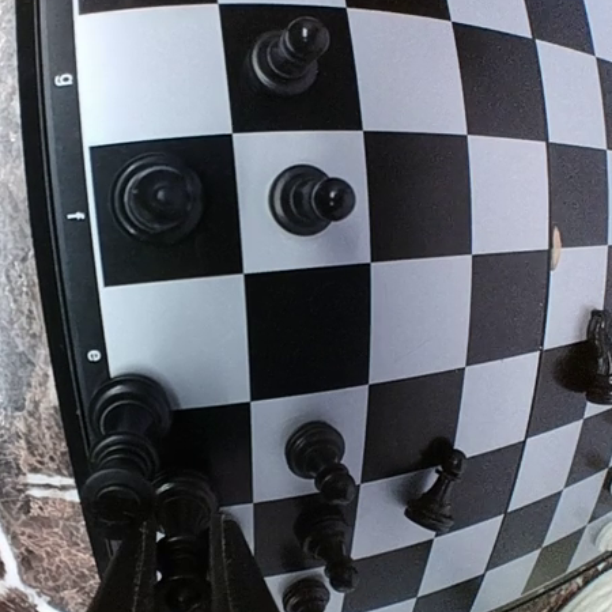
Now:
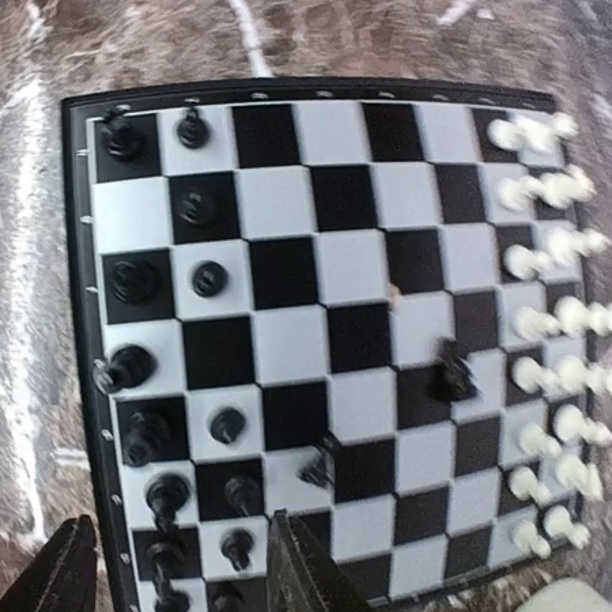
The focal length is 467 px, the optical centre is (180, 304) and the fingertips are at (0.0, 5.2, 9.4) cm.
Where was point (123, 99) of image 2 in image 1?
out of view
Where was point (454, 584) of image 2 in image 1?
[531, 596]
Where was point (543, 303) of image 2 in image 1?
out of view
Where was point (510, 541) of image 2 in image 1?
[592, 544]
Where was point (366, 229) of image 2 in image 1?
[529, 139]
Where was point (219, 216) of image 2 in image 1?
[320, 87]
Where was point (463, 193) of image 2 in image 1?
out of view
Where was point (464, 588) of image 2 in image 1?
[537, 597]
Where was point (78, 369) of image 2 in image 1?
[50, 351]
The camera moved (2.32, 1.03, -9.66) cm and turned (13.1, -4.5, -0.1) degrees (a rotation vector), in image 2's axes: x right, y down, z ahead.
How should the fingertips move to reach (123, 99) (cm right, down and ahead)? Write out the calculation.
Same point in image 1: out of view, so can't triangulate
Depth by eye ≈ 20.1 cm
Right of the camera ≈ -2.7 cm
Down from the camera ≈ -9.4 cm
Offset = (right, down, depth) − fingertips = (-2.7, -9.4, 20.1) − (0.0, 5.2, 9.4) = (-2.7, -14.6, 10.7) cm
Is that point where the fingertips would close? no
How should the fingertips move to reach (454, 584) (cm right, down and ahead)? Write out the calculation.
Same point in image 1: (531, 596)
Lens distortion: too large to triangulate
Depth by eye ≈ 19.4 cm
Right of the camera ≈ 15.1 cm
Down from the camera ≈ 15.4 cm
Offset = (right, down, depth) − fingertips = (15.1, 15.4, 19.4) − (0.0, 5.2, 9.4) = (15.1, 10.2, 10.0) cm
Is that point where the fingertips would close? no
